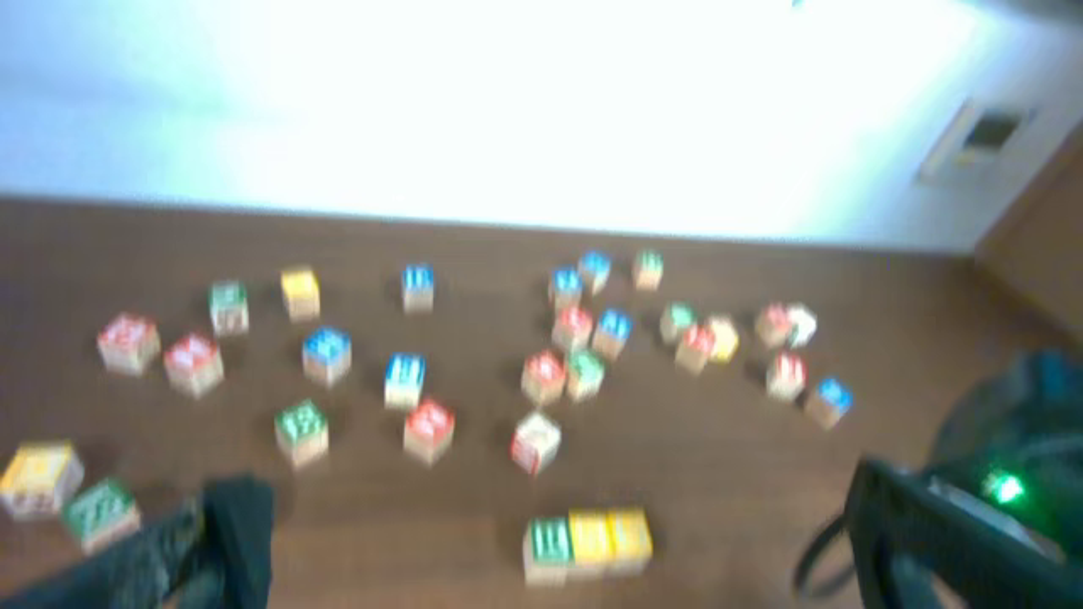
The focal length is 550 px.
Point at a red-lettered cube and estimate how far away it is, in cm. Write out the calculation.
Location: (129, 344)
Edge pixels: (107, 368), (150, 320)
Apparent size = sqrt((150 - 107)^2 + (368 - 320)^2) = 64 px
Real size: about 5.4 cm
Distance from the camera = focal length * real size / apparent size = 550 * 5.4 / 64 = 46.4 cm
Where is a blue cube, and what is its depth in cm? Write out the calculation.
Location: (403, 379)
Edge pixels: (402, 408), (407, 354)
Apparent size = sqrt((407 - 402)^2 + (408 - 354)^2) = 54 px
Real size: about 4.8 cm
Distance from the camera = focal length * real size / apparent size = 550 * 4.8 / 54 = 48.9 cm
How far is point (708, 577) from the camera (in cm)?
42.8
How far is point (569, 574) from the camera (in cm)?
40.3
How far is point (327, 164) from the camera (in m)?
0.657
